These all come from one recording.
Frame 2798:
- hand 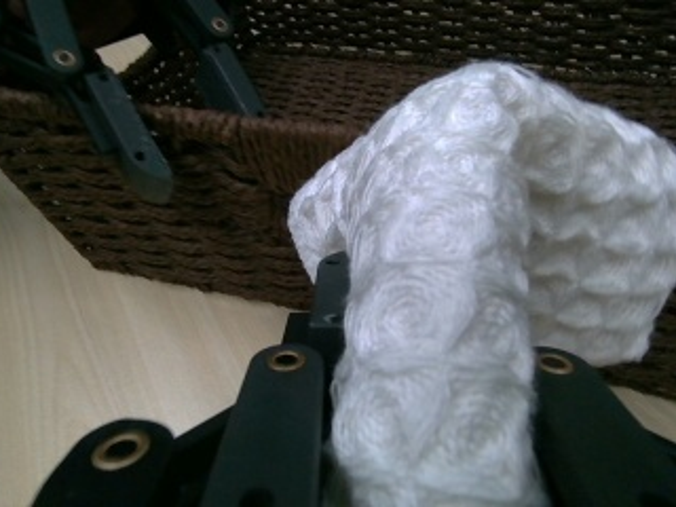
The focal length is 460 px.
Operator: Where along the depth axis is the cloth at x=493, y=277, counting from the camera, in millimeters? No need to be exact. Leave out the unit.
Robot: 65
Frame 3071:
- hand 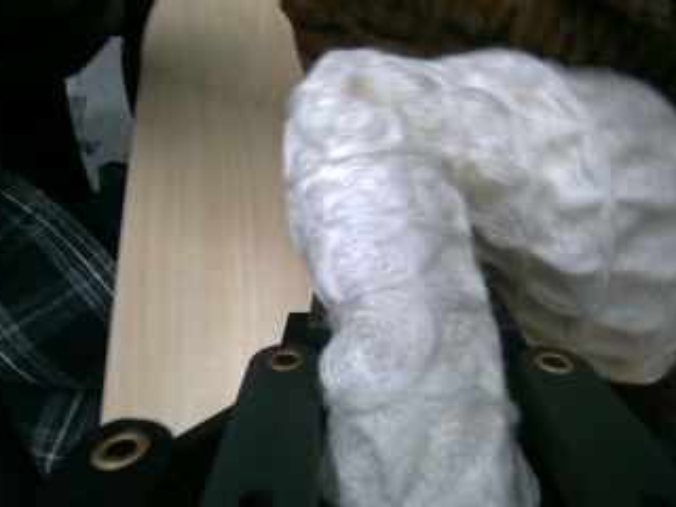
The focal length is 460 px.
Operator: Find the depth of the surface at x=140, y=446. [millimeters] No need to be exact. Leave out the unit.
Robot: 62
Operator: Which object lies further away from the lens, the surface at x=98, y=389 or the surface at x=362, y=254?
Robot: surface at x=98, y=389
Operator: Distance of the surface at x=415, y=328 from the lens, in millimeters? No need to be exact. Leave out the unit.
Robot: 65
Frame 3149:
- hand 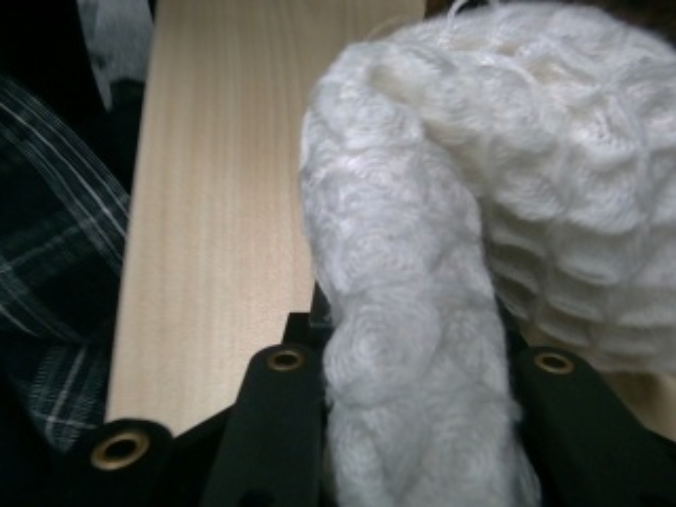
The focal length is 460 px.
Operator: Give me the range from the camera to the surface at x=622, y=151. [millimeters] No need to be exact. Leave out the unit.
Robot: 75
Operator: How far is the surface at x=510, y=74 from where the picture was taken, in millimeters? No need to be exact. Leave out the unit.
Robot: 82
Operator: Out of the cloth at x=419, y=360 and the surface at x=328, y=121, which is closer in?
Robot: cloth at x=419, y=360
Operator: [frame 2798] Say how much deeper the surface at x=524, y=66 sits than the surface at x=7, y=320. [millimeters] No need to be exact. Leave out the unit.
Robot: 97
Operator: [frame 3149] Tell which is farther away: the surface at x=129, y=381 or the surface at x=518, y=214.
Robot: surface at x=129, y=381
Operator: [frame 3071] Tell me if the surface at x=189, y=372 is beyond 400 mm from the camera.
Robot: no
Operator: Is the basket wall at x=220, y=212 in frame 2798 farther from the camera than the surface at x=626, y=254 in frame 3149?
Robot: yes
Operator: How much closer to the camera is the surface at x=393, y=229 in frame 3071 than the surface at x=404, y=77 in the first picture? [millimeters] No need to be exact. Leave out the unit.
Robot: 302
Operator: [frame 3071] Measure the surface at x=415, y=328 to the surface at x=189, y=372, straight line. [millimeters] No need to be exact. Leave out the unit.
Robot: 131
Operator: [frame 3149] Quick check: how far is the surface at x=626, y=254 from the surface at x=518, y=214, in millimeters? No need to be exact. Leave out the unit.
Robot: 20
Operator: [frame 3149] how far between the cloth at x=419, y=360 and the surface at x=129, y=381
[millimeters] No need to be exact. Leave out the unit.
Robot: 101
